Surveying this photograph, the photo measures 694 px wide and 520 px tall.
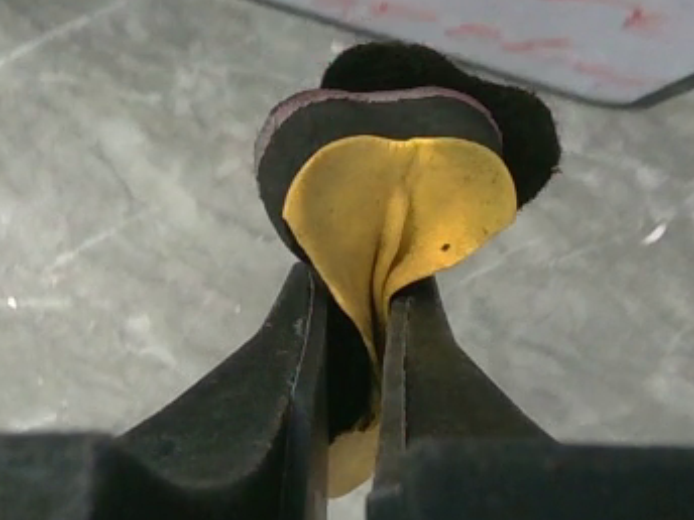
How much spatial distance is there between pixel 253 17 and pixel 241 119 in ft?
0.123

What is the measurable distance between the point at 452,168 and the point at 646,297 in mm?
206

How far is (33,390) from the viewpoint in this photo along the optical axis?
0.327m

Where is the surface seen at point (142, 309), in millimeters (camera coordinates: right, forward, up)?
(-72, 321, -17)

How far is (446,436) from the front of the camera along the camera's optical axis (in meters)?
0.080

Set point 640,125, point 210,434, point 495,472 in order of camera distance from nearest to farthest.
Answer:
point 495,472 < point 210,434 < point 640,125

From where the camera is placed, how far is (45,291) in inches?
12.81

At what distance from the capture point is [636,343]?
0.980 ft

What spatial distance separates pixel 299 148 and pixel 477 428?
0.155 ft

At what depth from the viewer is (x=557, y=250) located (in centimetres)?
30.1

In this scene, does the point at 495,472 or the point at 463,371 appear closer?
the point at 495,472

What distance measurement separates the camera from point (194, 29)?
0.315 meters

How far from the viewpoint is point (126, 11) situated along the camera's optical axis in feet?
1.045

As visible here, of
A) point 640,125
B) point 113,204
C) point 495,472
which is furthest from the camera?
point 113,204

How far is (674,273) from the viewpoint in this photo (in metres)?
0.296

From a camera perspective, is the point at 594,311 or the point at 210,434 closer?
the point at 210,434

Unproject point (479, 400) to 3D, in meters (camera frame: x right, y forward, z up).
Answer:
(0.013, 0.089, -0.014)

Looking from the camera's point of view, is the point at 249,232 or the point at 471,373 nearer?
the point at 471,373

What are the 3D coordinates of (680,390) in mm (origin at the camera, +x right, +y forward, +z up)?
(115, 297, -44)

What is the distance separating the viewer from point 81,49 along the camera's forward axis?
0.321 metres

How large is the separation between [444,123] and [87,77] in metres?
0.237

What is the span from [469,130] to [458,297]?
19.3 cm

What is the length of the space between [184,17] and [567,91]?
0.461ft
